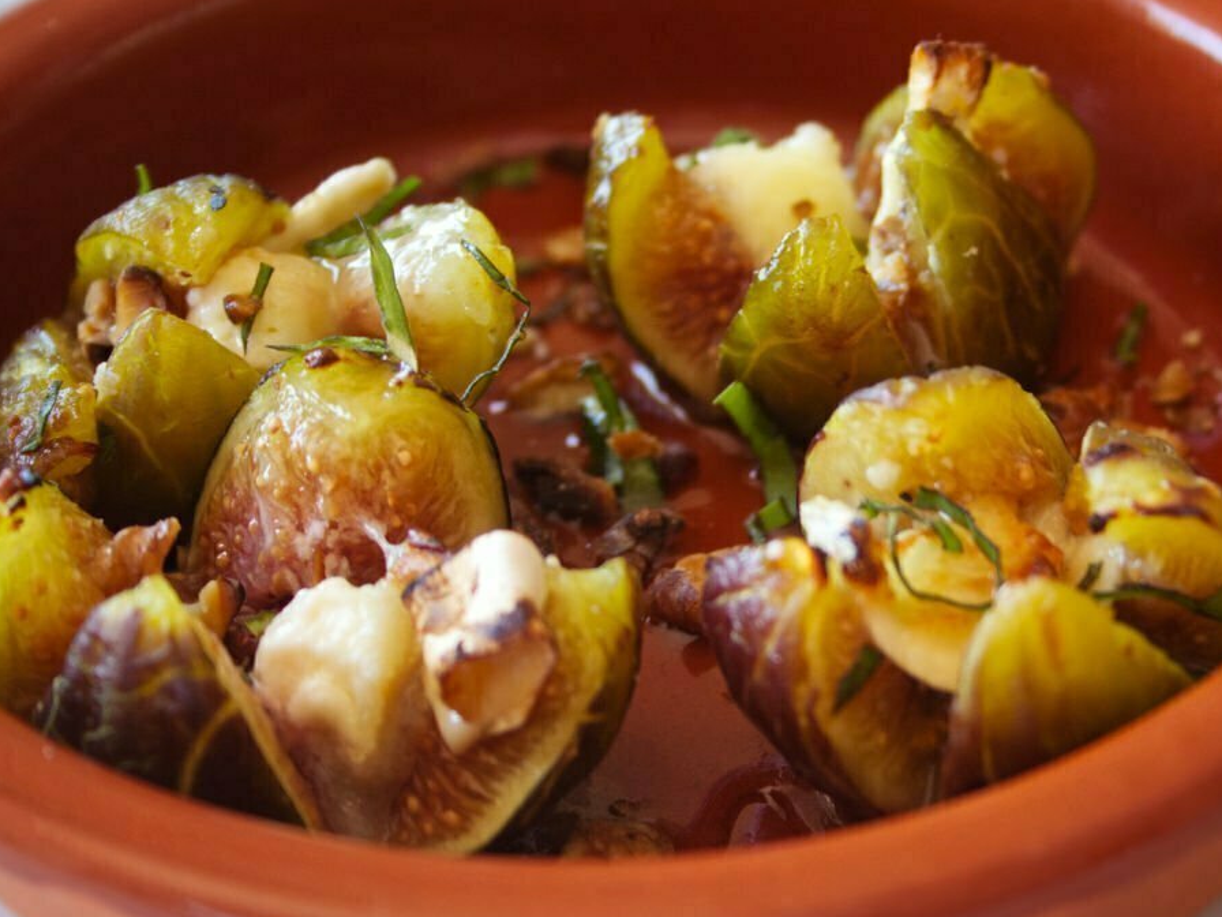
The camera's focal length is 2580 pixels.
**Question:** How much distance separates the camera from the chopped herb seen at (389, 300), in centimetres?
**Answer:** I'd estimate 28.7 cm.

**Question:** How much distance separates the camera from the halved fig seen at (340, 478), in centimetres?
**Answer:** I'd estimate 27.5 cm.

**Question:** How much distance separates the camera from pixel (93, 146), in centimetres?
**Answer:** I'd estimate 33.7 cm.

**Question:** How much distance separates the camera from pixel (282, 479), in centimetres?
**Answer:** I'd estimate 27.8 cm.

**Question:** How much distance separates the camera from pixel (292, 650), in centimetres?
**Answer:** I'd estimate 25.9 cm.

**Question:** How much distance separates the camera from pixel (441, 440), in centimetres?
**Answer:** I'd estimate 27.7 cm.

